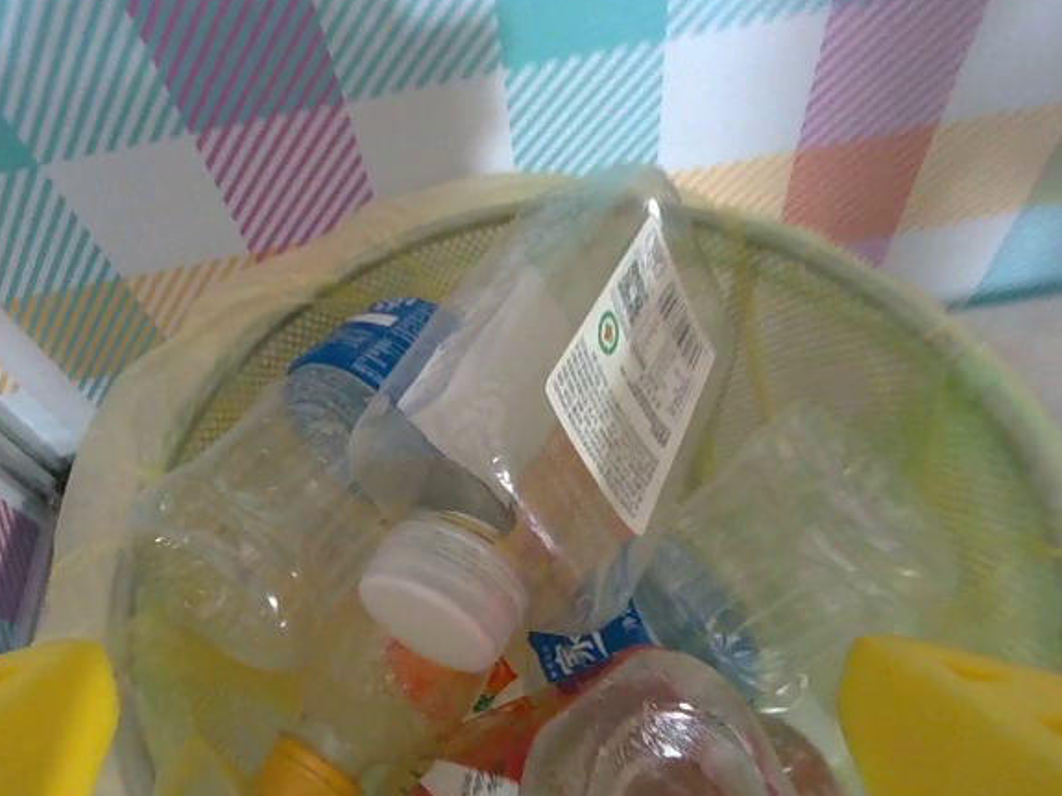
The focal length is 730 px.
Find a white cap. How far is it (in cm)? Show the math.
Position in the image: (436, 586)
Edge pixels: (374, 553), (515, 631)
Apparent size = √((515 - 374)² + (631 - 553)²) = 161 px
Physical size ≈ 3.9 cm
Depth = focal length × physical size / apparent size = 730 × 3.9 / 161 = 17.7 cm
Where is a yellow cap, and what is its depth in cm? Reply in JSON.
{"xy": [301, 787], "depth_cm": 20.5}
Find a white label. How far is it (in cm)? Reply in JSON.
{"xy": [625, 383], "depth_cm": 21.6}
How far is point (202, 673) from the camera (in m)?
0.214
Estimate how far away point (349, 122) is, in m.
0.402
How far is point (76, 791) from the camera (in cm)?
8.5
